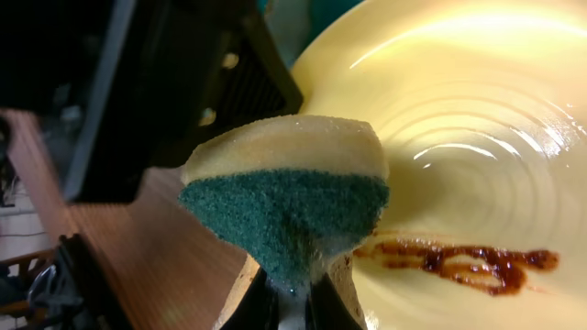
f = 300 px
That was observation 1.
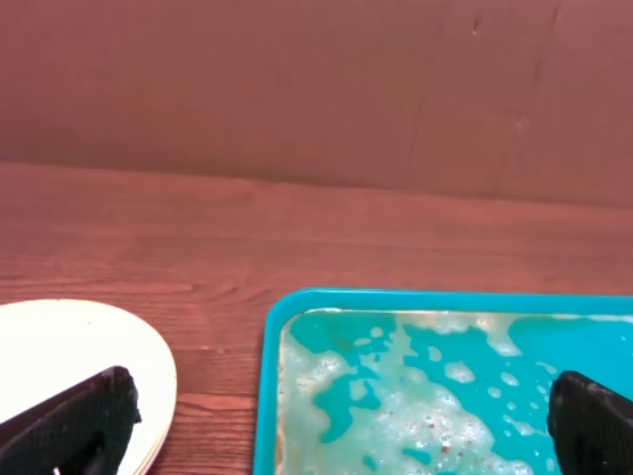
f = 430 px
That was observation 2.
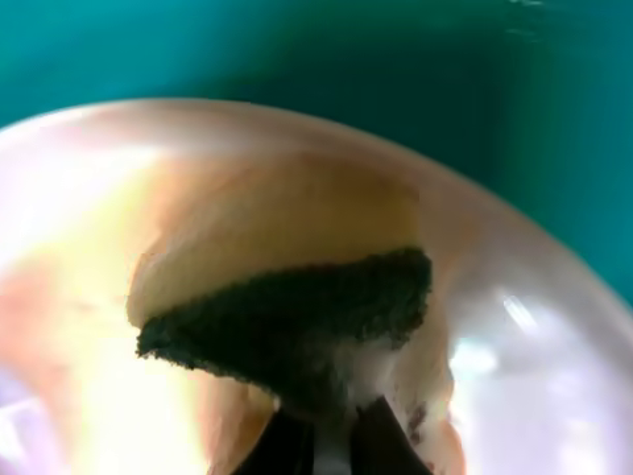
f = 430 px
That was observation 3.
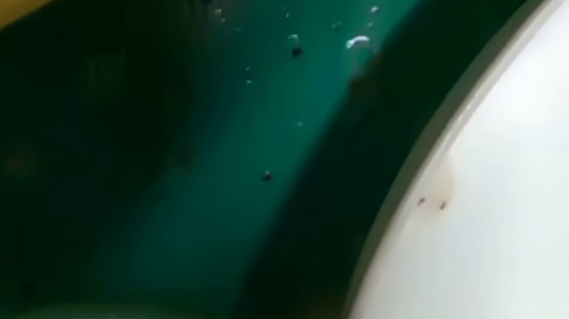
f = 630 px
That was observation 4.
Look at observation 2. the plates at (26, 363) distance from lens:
30 cm.
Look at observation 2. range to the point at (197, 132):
59 cm.
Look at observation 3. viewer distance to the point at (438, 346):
9 cm.
